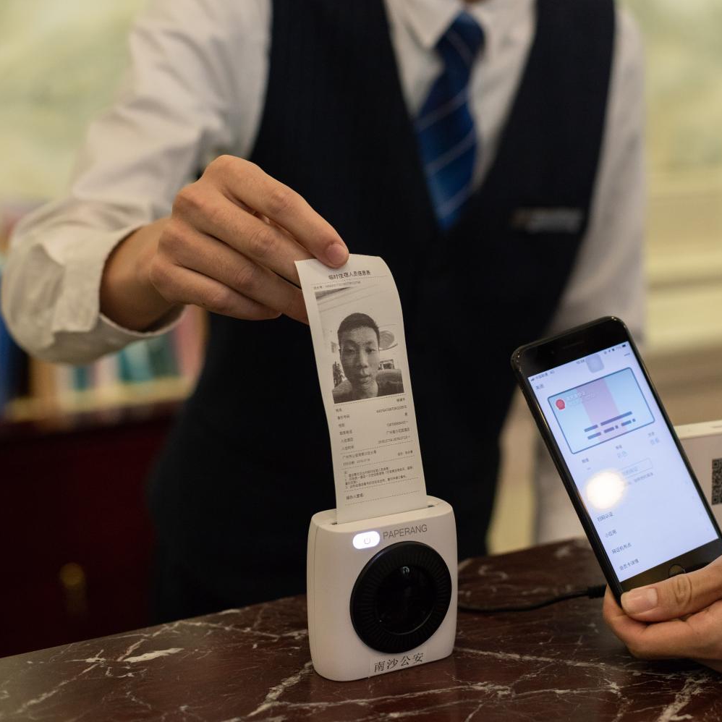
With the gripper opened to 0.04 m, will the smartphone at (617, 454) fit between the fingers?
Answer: No
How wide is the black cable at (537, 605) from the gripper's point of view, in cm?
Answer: Approximately 0.4 cm
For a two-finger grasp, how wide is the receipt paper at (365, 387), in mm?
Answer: Approximately 49 mm
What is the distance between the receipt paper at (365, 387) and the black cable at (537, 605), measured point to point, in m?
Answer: Approximately 0.194 m
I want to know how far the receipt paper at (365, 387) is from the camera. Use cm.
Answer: Approximately 84.7 cm
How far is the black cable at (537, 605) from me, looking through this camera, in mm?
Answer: Approximately 950 mm
